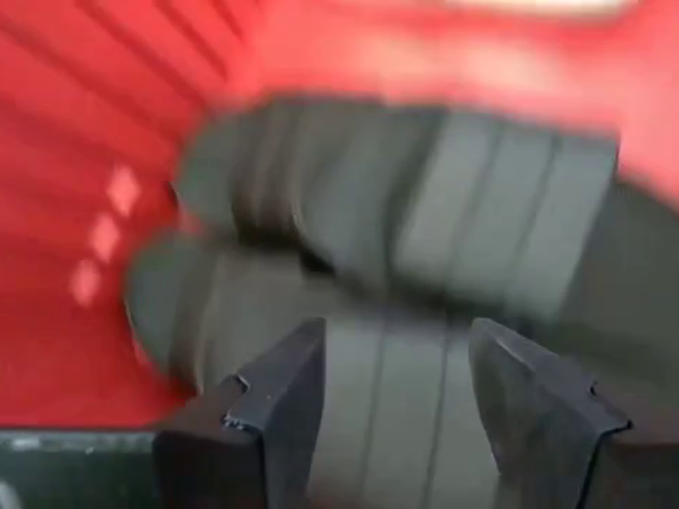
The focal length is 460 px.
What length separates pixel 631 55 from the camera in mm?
299

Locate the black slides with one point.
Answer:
(470,184)

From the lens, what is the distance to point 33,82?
0.697 feet

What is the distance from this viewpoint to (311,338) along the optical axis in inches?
3.50

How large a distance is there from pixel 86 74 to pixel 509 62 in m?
0.265

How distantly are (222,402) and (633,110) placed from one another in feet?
1.077

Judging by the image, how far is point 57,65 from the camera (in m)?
0.219

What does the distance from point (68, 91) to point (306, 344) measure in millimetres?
213

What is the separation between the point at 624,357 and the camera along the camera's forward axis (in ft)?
0.656

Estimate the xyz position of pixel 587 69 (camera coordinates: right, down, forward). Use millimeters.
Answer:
(169, -126, 304)

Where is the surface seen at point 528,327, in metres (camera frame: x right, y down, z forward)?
(0.080, 0.031, 0.190)

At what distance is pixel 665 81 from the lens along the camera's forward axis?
0.951ft

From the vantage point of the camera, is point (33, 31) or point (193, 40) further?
point (193, 40)

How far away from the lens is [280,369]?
0.246ft

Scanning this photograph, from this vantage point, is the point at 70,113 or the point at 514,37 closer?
the point at 70,113

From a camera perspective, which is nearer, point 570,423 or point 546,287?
point 570,423

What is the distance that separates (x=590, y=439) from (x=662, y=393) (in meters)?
0.178

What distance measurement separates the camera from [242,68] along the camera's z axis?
34.2 centimetres
